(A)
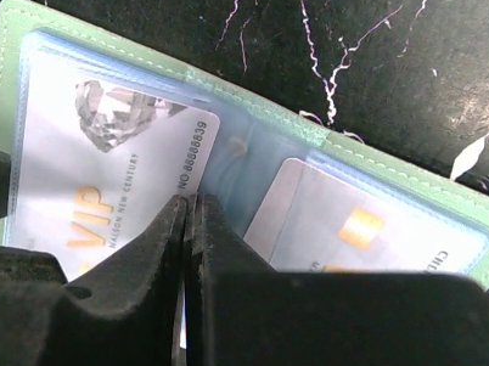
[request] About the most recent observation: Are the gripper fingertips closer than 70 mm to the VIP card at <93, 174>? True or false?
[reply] True.
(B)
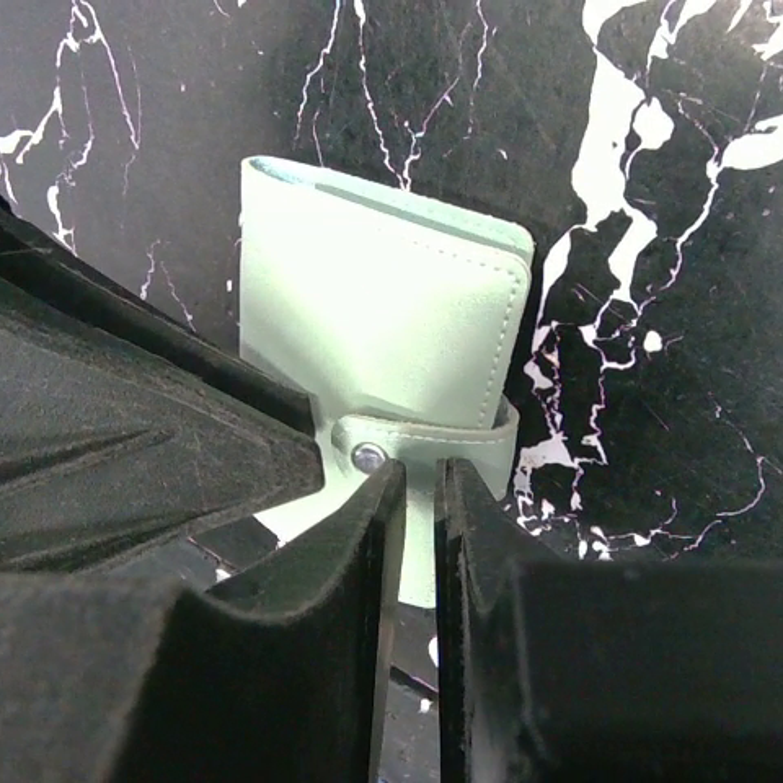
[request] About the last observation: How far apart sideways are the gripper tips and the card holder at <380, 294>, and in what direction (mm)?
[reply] About 8 mm to the left, I think.
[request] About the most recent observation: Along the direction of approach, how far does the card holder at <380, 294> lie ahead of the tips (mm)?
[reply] The card holder at <380, 294>: 27 mm.
